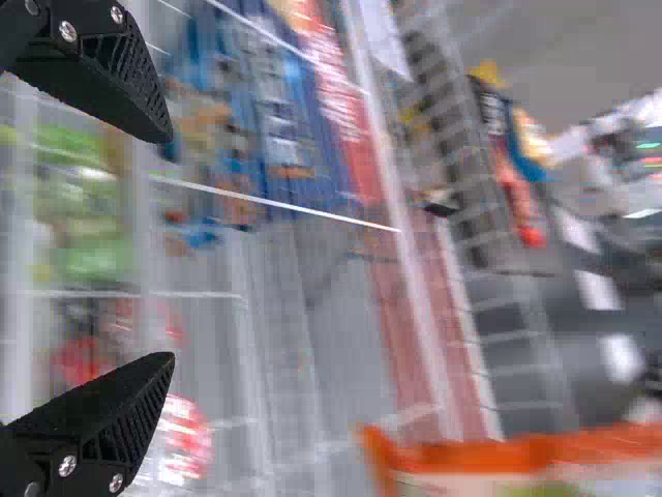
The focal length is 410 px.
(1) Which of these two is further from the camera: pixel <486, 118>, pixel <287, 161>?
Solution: pixel <486, 118>
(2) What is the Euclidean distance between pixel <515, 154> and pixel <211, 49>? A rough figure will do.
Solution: 4ft
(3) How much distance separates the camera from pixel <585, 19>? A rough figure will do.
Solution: 5ft
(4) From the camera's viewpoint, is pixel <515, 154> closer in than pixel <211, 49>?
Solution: no
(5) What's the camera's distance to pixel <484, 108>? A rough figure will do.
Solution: 4ft
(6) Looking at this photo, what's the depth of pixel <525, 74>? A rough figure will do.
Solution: 5ft
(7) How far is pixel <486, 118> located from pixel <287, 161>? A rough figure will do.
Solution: 4ft
